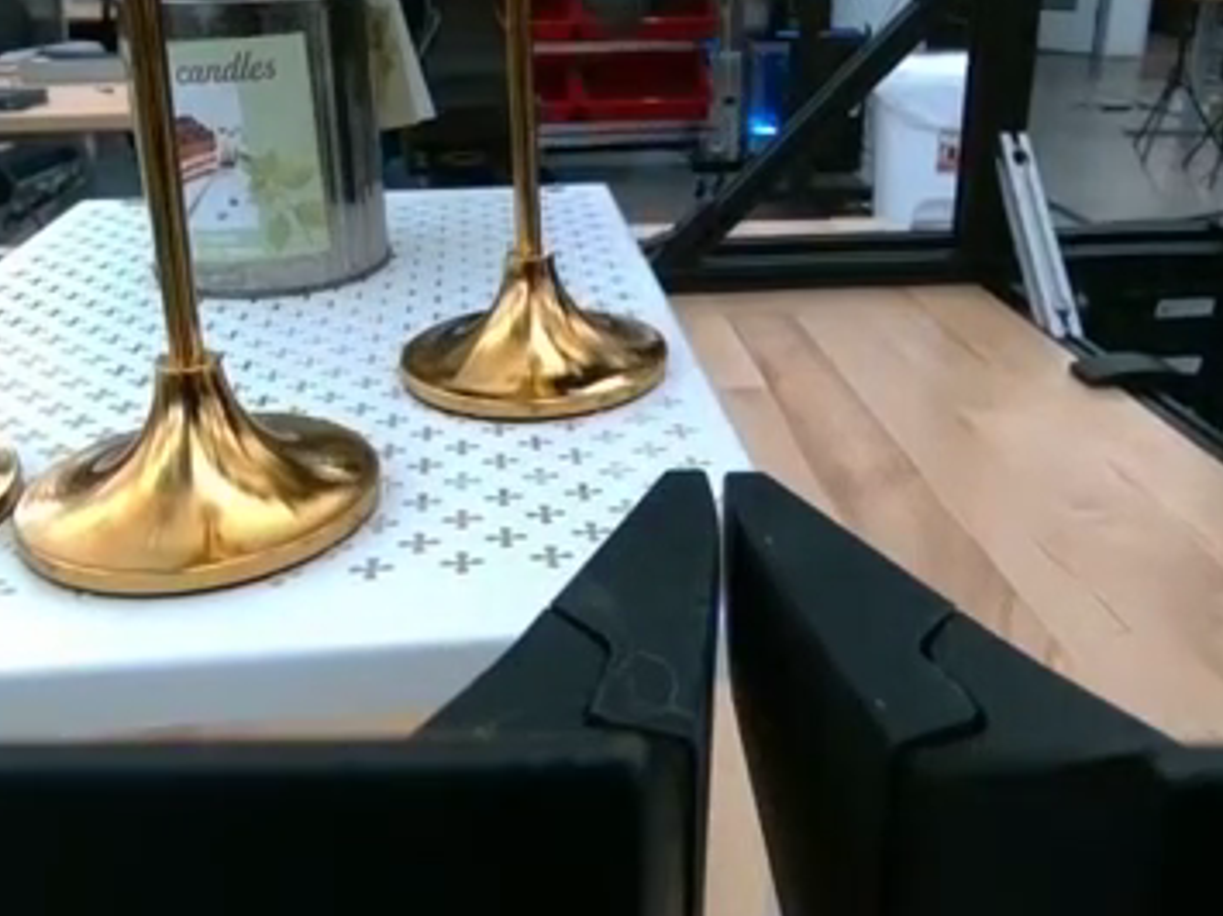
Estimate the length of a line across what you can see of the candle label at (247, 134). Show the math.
Real size ≈ 6.3 cm
Edges: (236, 39), (263, 261)
Size in pixels = √((263 - 236)² + (261 - 39)²) = 224 px
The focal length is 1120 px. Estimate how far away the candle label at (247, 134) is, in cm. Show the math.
Depth = focal length · real size / size in pixels = 1120 · 6.3 / 224 = 31.5 cm
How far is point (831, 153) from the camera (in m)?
0.75
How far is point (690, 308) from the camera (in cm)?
74.7
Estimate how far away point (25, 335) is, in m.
0.31
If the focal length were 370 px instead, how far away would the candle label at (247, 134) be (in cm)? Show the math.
Depth = focal length · real size / size in pixels = 370 · 6.3 / 224 = 10.4 cm
